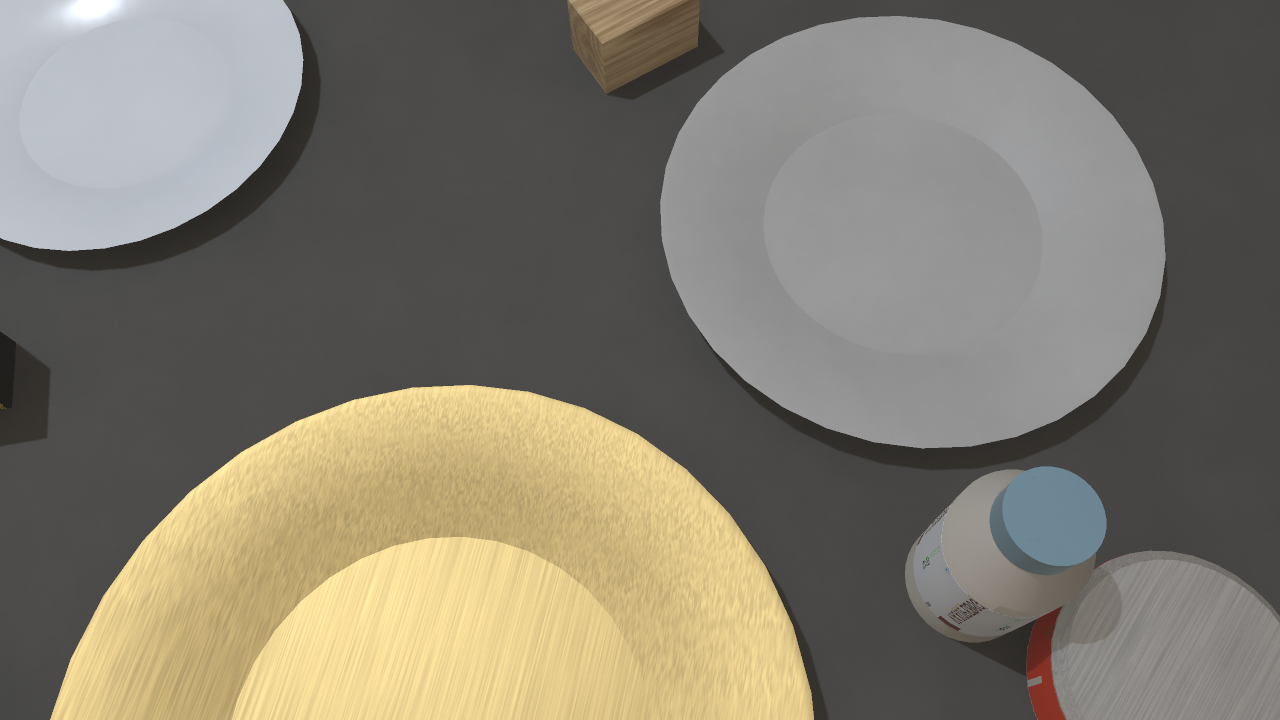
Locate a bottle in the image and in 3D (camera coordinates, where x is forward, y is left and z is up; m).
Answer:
[1006, 552], at (0.306, -0.110, -0.058)

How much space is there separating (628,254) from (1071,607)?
8.79 inches

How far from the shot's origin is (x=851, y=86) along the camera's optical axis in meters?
0.469

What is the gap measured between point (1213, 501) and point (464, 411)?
0.963 feet

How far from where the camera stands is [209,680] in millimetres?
373

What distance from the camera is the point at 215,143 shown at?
0.467 metres

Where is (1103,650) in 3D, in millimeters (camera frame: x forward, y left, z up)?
(343, -155, -97)

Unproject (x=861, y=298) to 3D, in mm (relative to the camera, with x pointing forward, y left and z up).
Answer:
(432, -93, 26)

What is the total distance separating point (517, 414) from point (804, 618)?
13.4cm

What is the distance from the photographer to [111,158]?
46.9cm

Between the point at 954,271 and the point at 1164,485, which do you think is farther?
the point at 954,271

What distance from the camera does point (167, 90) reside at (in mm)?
484

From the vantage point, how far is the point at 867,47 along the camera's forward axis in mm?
471

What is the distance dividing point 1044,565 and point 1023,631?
97mm

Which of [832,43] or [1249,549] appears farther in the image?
[832,43]

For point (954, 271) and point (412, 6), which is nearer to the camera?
point (954, 271)

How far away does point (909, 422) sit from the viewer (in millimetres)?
398

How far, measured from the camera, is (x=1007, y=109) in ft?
1.511
